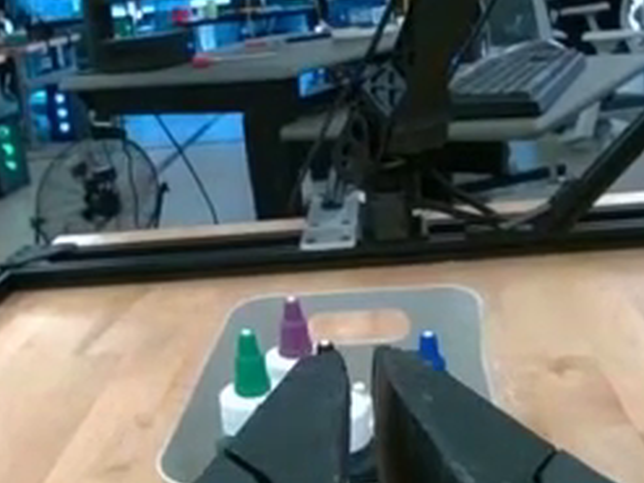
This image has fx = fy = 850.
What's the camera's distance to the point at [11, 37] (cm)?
about 483.3 centimeters
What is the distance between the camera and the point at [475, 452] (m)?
about 0.076 meters
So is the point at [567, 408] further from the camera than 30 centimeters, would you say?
yep
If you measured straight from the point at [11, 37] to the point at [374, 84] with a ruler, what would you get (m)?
about 4.644 meters
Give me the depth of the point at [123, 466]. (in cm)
about 48.7 centimeters
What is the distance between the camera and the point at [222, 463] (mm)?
about 74 millimeters
